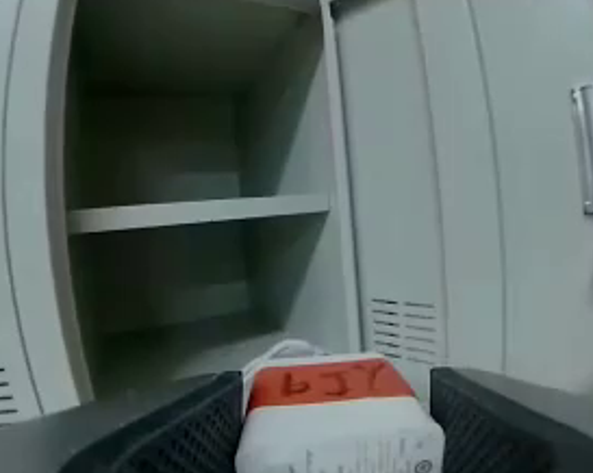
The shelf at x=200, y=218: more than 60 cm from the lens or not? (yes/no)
No.
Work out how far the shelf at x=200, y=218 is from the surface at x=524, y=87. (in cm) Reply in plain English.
Approximately 28.8 cm.
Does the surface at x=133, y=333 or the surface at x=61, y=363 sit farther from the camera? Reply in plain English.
the surface at x=133, y=333
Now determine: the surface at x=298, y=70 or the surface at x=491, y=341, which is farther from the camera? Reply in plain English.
My answer is the surface at x=298, y=70.
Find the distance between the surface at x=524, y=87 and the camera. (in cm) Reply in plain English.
19.1 cm, roughly.
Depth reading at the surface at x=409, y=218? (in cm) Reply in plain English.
Looks like 27.1 cm.
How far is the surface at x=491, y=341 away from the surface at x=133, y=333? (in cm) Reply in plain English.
They're about 57.0 cm apart.
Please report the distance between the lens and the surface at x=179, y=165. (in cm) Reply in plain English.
Looks like 60.7 cm.
